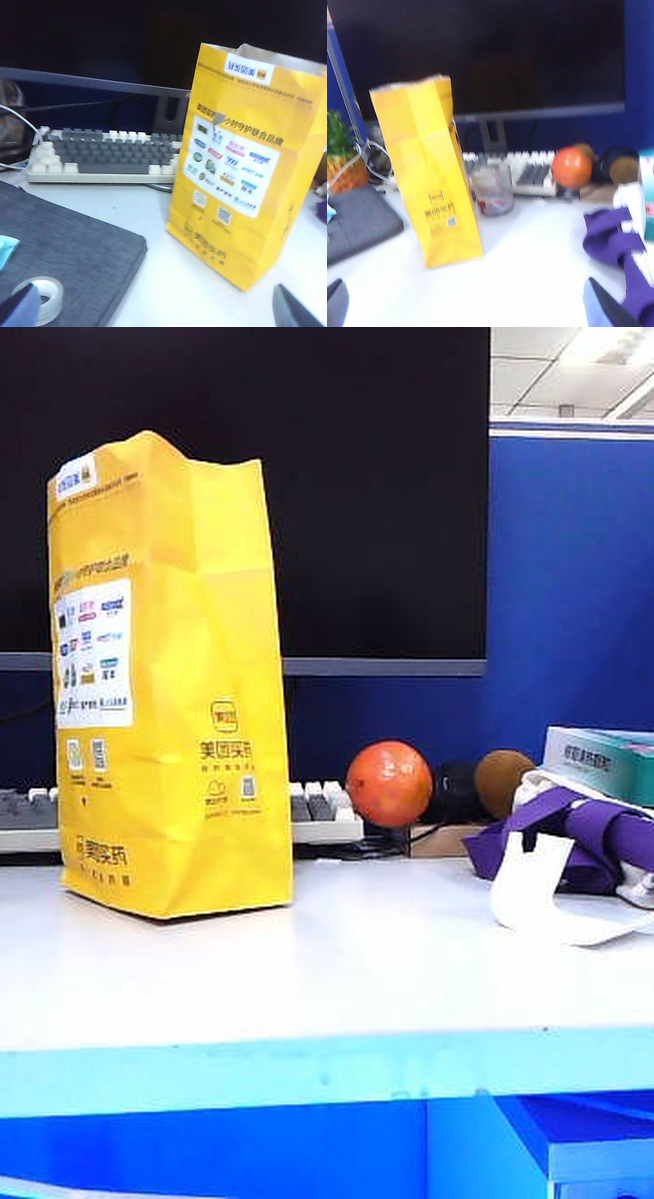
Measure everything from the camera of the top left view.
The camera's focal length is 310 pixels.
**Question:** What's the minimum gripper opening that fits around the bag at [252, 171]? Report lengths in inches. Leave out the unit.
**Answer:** 6.5

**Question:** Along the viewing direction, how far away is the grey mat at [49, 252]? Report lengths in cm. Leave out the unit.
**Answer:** 37.2

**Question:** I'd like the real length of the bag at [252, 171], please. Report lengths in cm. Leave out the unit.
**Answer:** 29.3

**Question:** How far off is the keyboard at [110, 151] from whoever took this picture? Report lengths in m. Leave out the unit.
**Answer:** 0.579

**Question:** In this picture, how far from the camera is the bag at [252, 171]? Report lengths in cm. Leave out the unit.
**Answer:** 33.4

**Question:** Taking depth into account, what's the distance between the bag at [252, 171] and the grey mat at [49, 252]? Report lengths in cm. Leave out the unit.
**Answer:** 25.8

